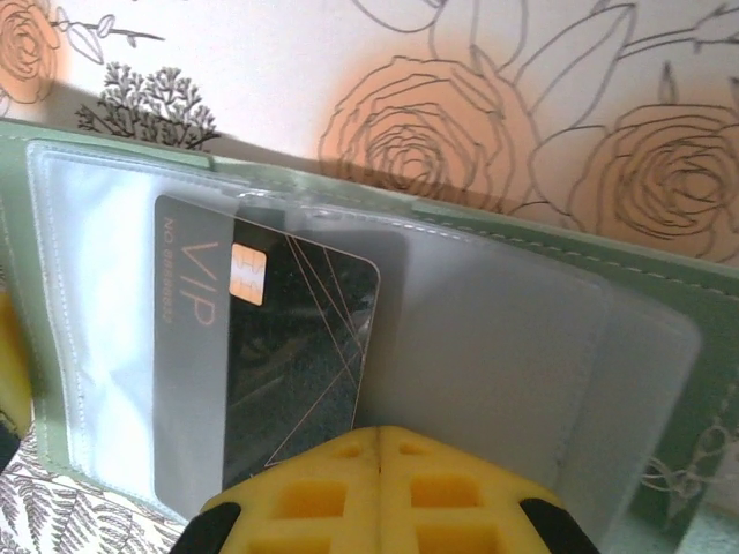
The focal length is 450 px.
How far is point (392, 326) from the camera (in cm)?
8.4
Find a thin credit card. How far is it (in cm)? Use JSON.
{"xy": [262, 311], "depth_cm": 9.3}
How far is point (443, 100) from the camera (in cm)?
7.8
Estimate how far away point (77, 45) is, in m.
0.104
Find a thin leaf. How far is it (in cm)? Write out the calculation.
Pixel: (594, 40)
Edges: (557, 35), (603, 91)
Size in the image = √((603 − 557)² + (91 − 35)²) = 72 px
Physical size ≈ 1.1 cm
Distance = focal length × physical size ÷ size in the image = 450 × 1.1 ÷ 72 = 6.9 cm
